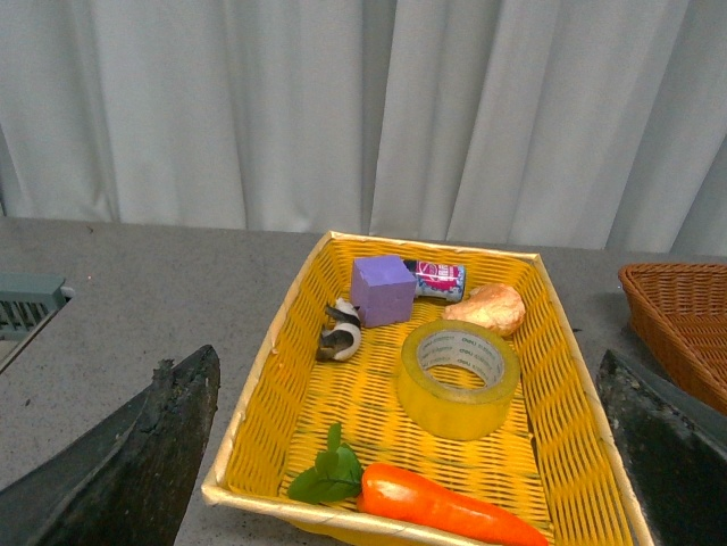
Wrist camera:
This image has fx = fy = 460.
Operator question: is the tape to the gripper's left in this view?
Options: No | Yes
No
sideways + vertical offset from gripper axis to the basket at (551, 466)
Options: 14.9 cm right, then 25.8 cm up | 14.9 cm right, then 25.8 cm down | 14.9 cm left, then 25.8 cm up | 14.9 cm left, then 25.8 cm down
14.9 cm right, then 25.8 cm down
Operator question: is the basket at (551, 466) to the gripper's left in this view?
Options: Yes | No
No
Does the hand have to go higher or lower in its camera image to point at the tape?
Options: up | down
down
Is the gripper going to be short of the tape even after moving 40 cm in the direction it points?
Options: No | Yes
No
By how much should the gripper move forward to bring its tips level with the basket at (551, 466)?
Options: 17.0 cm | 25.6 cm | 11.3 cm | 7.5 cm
17.0 cm
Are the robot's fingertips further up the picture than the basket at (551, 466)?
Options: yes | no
yes
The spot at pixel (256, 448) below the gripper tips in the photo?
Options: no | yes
yes
